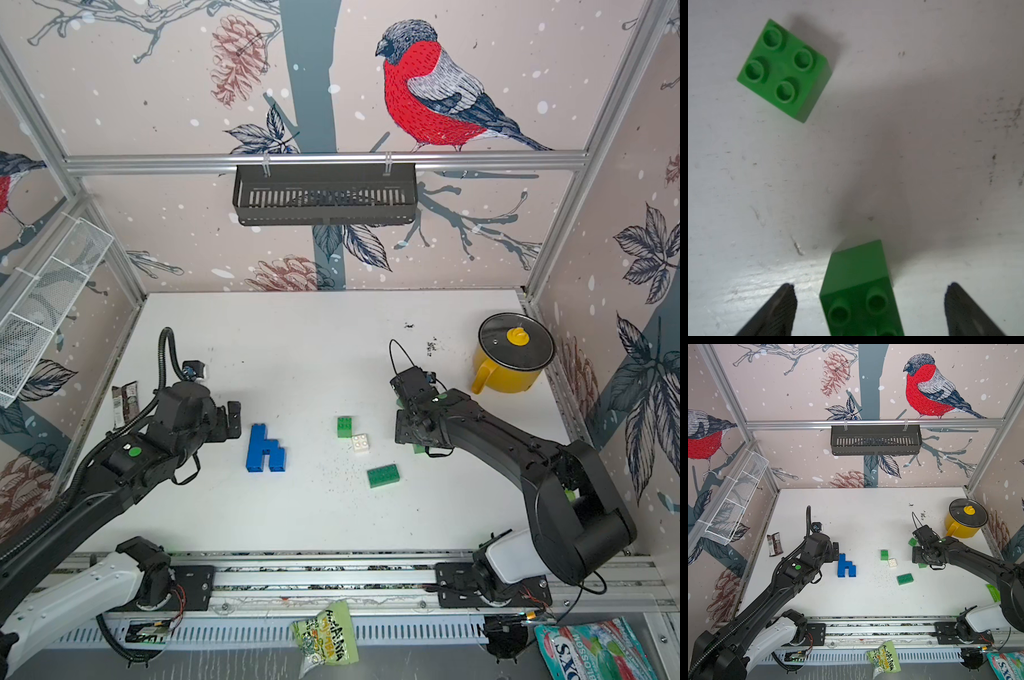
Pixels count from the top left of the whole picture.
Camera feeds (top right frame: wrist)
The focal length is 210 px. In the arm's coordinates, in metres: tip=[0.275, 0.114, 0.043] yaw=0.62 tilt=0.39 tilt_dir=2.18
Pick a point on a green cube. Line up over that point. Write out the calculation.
Green cube: pixel (862, 301)
Where the gripper would land: (872, 294)
Offset right in the picture ≈ -0.004 m
Offset up in the picture ≈ 0.001 m
Picture right, in the arm's axes = (cos(yaw), sin(yaw)) = (cos(0.62), sin(0.62)) = (0.814, 0.581)
Picture up, in the arm's axes = (-sin(yaw), cos(yaw)) = (-0.581, 0.814)
Move = offset right * picture right + offset up * picture up = -0.004 * (0.814, 0.581) + 0.001 * (-0.581, 0.814) = (-0.004, -0.002) m
Goal = tip + move = (0.275, 0.114) + (-0.004, -0.002) = (0.271, 0.112) m
Distance to move = sqrt((-0.004)^2 + (-0.002)^2) = 0.004 m
Lined up already (within 0.02 m)? 0.004 < 0.02, so yes
